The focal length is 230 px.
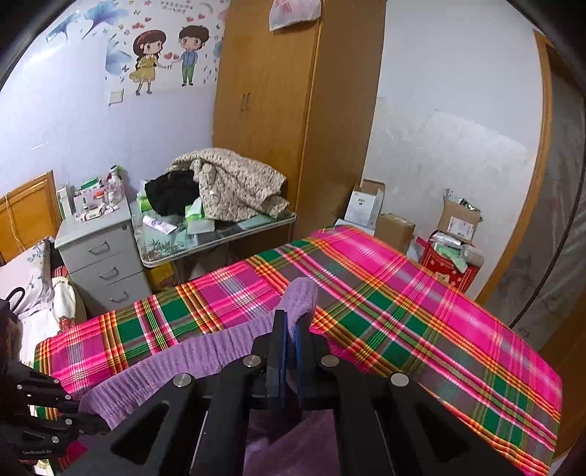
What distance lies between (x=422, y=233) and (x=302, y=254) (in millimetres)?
978

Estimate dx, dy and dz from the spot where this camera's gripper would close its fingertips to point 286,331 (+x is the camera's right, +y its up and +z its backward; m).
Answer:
(-0.003, 0.001, 0.026)

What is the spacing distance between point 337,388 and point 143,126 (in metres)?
1.48

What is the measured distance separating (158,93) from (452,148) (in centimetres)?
163.9

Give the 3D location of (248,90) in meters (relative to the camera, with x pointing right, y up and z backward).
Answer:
(-0.216, 0.842, -0.900)

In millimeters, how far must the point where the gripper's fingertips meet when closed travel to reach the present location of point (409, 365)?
230

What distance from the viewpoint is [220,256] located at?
55.46 inches

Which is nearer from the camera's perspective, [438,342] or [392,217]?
[438,342]

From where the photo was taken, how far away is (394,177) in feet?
3.70

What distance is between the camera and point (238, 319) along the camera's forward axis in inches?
11.54

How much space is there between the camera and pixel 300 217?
1056 millimetres

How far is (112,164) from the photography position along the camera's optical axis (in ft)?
3.00

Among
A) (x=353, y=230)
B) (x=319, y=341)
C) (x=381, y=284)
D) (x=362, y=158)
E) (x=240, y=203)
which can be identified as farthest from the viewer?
(x=362, y=158)

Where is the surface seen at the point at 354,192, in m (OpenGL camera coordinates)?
(0.373, 0.372, -1.236)

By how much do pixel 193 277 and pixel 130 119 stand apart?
1047mm

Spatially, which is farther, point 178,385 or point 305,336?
point 305,336

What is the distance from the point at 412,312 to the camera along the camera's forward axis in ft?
1.10

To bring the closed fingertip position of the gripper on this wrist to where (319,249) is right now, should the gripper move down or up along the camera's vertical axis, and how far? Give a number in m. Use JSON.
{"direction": "up", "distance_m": 0.051}

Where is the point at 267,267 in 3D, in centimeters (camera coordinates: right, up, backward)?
(-4.1, -1.8, -39.3)

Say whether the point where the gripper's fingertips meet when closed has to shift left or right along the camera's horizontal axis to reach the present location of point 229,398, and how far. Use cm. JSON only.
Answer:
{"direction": "left", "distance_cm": 2.0}

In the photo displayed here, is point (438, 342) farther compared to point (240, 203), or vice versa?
point (240, 203)

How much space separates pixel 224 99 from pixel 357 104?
30.31 inches

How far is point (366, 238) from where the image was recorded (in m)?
0.52

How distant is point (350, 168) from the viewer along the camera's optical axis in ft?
3.76

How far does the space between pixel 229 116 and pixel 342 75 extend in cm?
67.4

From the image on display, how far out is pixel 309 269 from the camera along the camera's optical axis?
0.40 metres

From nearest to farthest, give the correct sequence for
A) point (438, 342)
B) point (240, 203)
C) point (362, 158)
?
point (438, 342), point (240, 203), point (362, 158)
